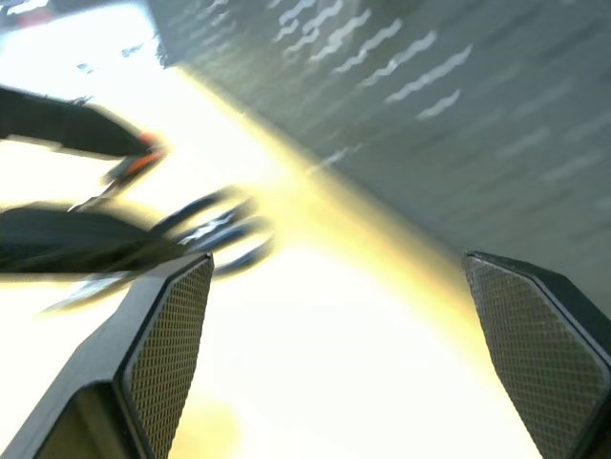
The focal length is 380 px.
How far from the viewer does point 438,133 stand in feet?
0.743

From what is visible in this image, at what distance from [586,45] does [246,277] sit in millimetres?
225

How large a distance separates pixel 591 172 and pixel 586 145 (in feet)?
0.043

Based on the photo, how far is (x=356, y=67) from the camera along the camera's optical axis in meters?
0.251

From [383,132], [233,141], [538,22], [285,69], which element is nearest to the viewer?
[538,22]

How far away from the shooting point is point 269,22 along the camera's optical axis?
0.298m

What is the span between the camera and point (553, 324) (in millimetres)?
68

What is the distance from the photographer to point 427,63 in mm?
207

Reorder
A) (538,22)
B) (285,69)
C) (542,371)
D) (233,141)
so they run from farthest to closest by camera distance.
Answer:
(233,141), (285,69), (538,22), (542,371)

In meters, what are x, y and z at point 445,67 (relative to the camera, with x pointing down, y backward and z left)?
(-0.086, -0.200, -0.077)

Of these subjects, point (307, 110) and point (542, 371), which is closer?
point (542, 371)

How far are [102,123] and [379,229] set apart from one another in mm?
201

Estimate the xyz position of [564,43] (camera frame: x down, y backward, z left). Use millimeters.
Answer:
(-76, -152, -108)

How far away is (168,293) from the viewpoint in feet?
0.243

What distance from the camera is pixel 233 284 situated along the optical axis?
27.1 centimetres

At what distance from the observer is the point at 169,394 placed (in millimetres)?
72

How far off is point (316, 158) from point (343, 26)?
13.0 cm

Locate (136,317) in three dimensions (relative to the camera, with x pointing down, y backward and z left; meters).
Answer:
(0.016, -0.067, 0.029)

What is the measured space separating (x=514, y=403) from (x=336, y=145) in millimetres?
261

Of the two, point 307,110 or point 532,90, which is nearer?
point 532,90

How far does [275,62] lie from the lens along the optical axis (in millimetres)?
323

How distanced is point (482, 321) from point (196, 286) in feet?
0.239

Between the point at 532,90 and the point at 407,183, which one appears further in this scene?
the point at 407,183
